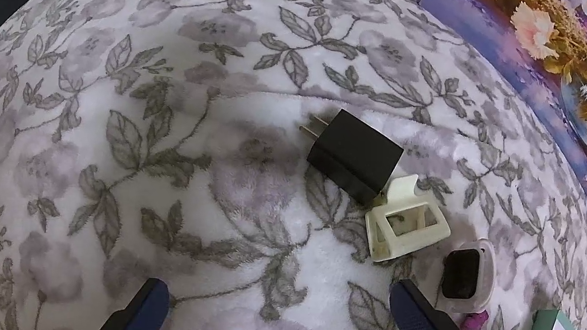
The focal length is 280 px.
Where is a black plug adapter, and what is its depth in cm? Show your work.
Pixel: (350, 151)
Edge pixels: (320, 132), (387, 180)
Size in pixels = √((387 − 320)² + (180 − 132)²) = 82 px
True size ≈ 5.1 cm
Distance from the camera = focal length × true size / size in pixels = 280 × 5.1 / 82 = 17.4 cm
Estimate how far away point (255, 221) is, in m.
0.173
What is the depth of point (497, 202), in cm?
20.6
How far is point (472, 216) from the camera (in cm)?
19.9
